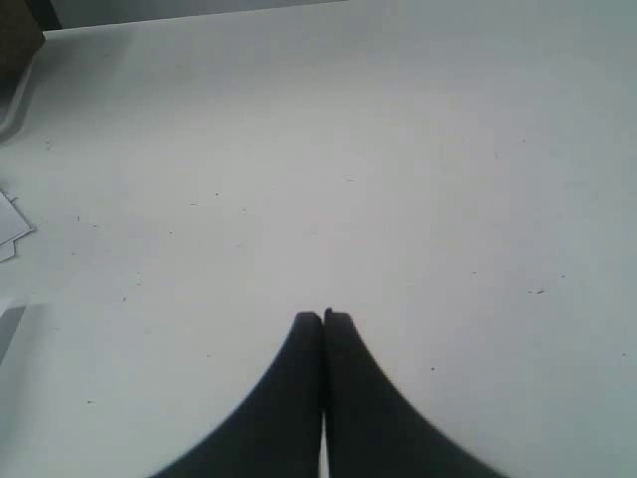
Input: Say how far the point at (x=249, y=386) is from the point at (x=265, y=105). Give it in centimetres. Leave out the unit.
Output: 29.1
Input: what depth is the point at (x=249, y=386) at
Give it in centimetres. Leave out the unit.
Output: 25.1
Input: From the camera, how far is the point at (x=265, y=105), in centimetres? Leave out the unit.
Output: 46.8
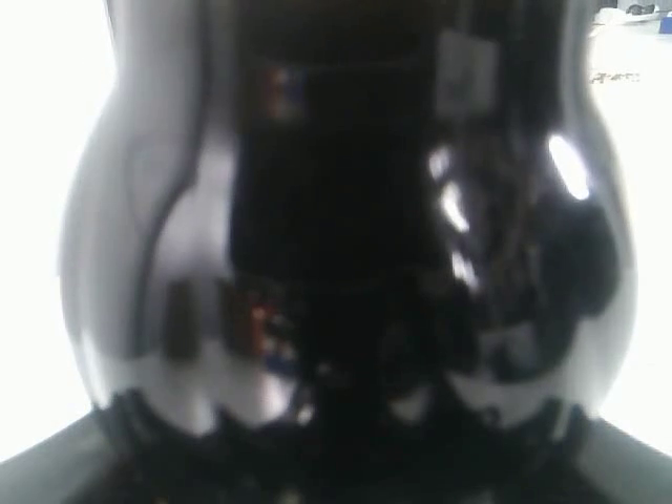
Input: Say how far the point at (x=35, y=339) is from the point at (x=58, y=65). Give it in centimetres. Leave out the unit.
Output: 56.1
Input: what depth is the point at (x=35, y=339) at
Give it in centimetres. Leave out the unit.
Output: 35.7
Input: From the camera, how far is the point at (x=58, y=65), in centimetres? Leave out the unit.
Output: 77.3
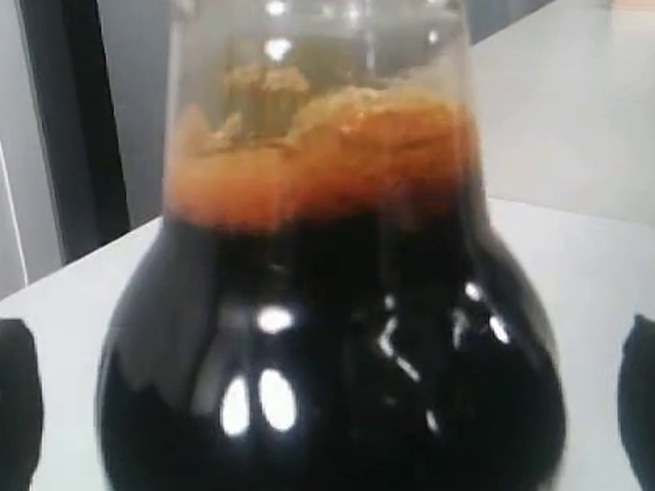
Input: Say how far the point at (x=177, y=473) is from the point at (x=652, y=217). Give it in centimetres. Leave out the unit.
Output: 48.9
Input: what depth is the point at (x=652, y=217) at
Give it in centimetres. Leave out the unit.
Output: 52.3
Input: From the camera, how far is the point at (x=532, y=27), in centimetres? Leave out the unit.
Output: 115.9
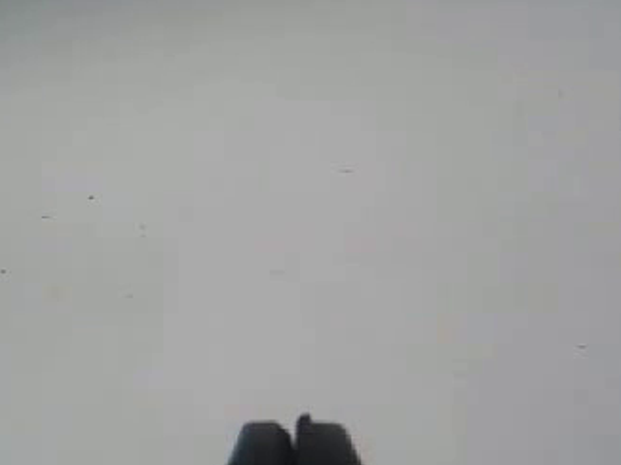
Input: Say how far the point at (x=192, y=293) is from the point at (x=534, y=293). Give it in centimetres. Leave out the unit.
Output: 11.6
Input: what depth is the point at (x=392, y=405) at
Give it in centimetres. Leave out the unit.
Output: 28.3
Input: From the camera, how far is the point at (x=192, y=293), in centimetres? Leave out the unit.
Output: 32.5
